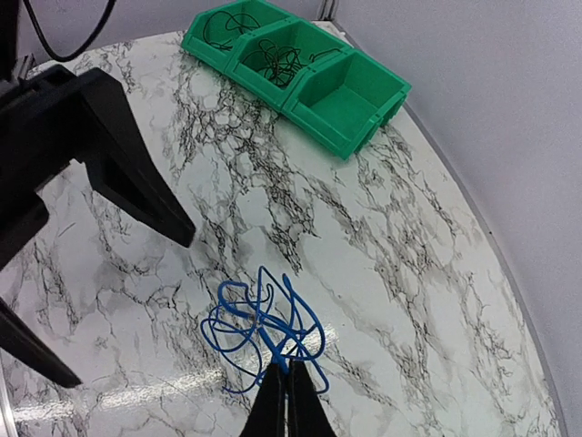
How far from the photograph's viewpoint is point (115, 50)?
502 mm

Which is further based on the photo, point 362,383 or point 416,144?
point 416,144

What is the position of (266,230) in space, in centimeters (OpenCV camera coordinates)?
(-2.0, 1.8, 37.7)

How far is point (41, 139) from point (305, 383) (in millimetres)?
136

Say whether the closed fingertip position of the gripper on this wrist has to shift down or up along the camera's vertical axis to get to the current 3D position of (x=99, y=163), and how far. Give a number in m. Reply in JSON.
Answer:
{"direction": "up", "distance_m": 0.077}

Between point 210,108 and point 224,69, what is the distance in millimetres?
71

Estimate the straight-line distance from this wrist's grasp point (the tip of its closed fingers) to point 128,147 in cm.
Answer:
10.3

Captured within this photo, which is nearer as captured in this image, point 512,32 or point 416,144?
point 512,32

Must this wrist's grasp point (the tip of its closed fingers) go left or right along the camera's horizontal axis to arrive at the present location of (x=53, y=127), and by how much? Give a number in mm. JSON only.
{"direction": "left", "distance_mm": 100}

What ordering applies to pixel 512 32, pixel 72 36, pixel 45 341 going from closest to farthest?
pixel 45 341 → pixel 512 32 → pixel 72 36

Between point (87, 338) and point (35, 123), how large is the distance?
275 mm

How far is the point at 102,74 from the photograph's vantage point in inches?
4.36

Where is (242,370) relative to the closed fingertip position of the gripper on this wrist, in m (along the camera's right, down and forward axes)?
(-0.044, 0.108, 0.203)

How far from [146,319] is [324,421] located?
0.295 meters

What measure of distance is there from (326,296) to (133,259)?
227mm

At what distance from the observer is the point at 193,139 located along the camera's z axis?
0.423 m

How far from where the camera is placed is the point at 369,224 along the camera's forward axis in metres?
0.406

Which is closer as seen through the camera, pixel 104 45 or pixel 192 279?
pixel 192 279

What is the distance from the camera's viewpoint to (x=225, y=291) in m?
0.334

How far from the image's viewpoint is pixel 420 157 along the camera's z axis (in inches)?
19.20

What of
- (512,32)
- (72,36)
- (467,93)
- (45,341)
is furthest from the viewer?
(72,36)

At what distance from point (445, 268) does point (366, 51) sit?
0.512 metres

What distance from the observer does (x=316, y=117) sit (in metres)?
0.420

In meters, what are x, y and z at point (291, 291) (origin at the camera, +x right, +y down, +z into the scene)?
(0.009, 0.084, 0.343)

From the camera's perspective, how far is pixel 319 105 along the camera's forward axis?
0.495m

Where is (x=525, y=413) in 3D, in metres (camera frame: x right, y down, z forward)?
(0.360, 0.293, 0.303)

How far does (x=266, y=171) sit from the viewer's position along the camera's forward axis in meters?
0.418
